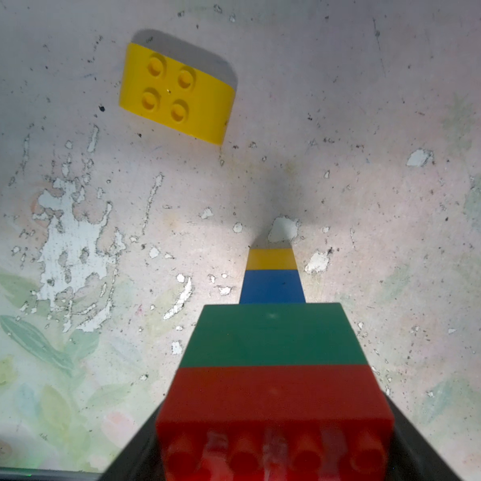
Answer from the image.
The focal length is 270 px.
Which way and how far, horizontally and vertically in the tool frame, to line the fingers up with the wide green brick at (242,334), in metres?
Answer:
0.009 metres to the left, 0.023 metres up
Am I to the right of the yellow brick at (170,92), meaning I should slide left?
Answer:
yes
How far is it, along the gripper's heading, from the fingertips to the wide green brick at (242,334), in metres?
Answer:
0.006 metres
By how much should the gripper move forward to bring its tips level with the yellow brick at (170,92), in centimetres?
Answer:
10.8 centimetres
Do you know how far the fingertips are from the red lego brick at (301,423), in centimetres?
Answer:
3.3 centimetres
